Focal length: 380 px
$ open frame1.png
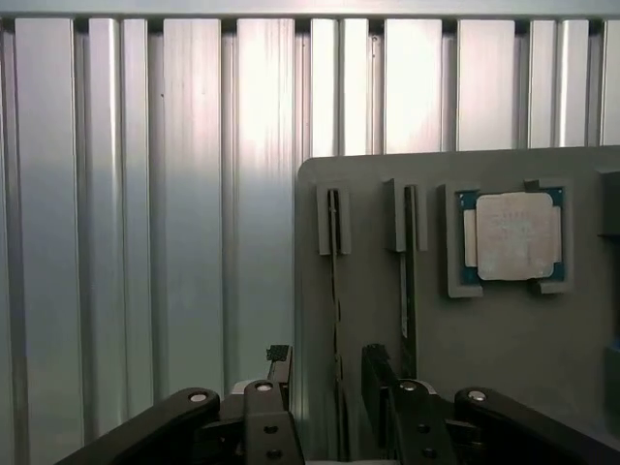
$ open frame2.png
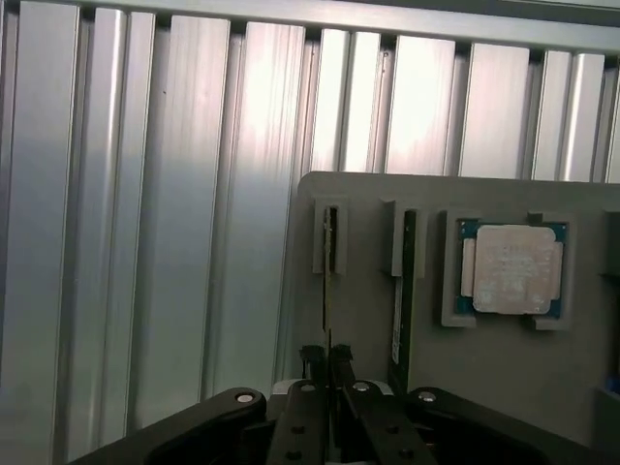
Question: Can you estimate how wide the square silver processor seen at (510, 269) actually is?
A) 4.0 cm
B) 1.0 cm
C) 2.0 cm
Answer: A) 4.0 cm

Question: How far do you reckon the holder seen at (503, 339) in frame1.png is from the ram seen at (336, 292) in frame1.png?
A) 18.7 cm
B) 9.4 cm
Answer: B) 9.4 cm

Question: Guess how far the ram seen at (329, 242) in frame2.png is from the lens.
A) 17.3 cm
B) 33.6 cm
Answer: A) 17.3 cm

